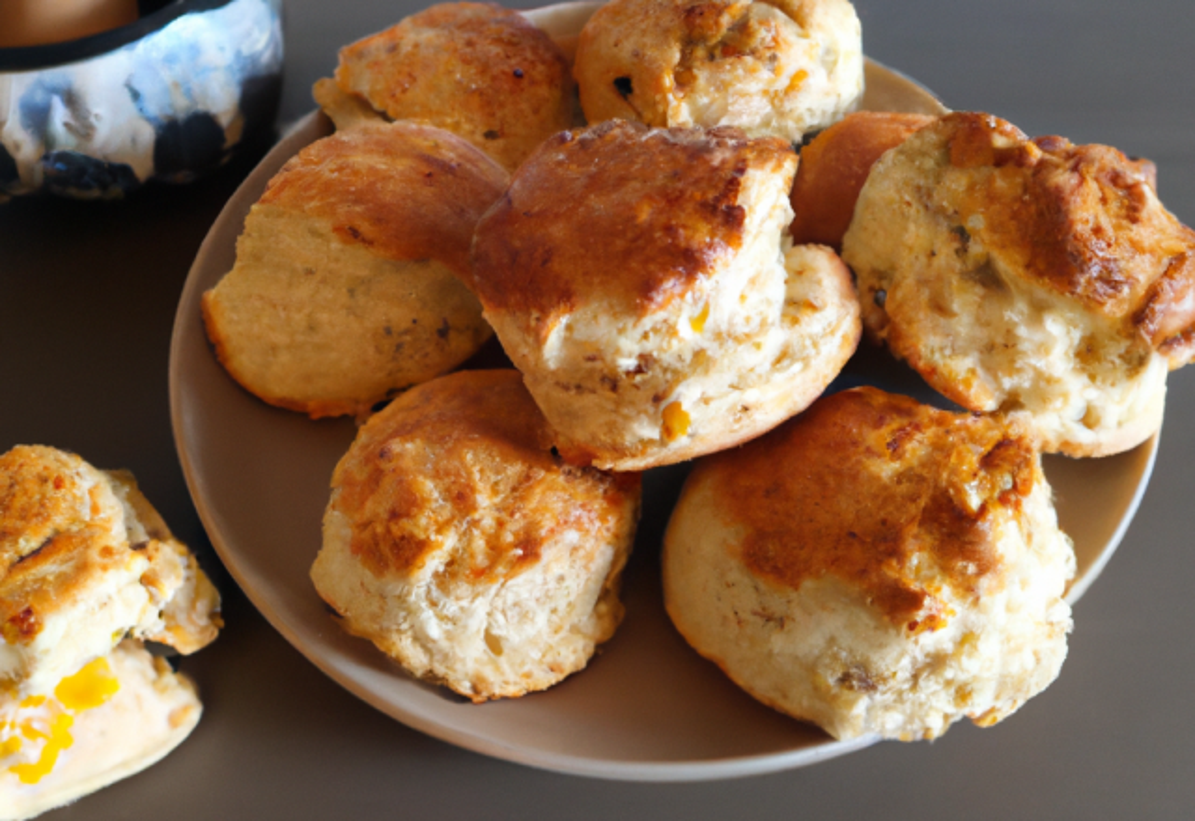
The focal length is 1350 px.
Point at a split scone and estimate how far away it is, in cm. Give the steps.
Location: (876, 568)
Edge pixels: (667, 545), (1063, 586)
Size in the image = √((1063 - 667)² + (586 - 545)²) = 398 px
Actual size ≈ 7.0 cm
Depth = focal length · actual size / size in the image = 1350 · 7.0 / 398 = 23.7 cm
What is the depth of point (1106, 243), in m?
0.238
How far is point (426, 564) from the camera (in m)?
0.241
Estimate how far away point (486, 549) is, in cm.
24.5
